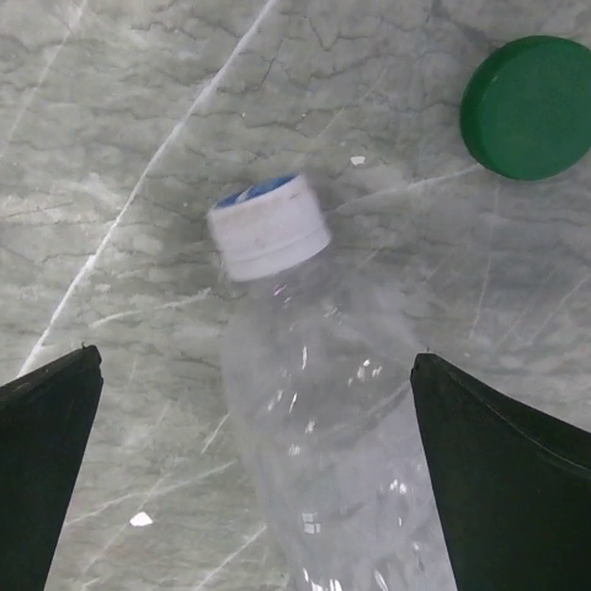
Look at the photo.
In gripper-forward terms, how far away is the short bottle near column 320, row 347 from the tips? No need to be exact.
Close to 0.03 m.
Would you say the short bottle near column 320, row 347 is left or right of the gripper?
Right, judging by the image.
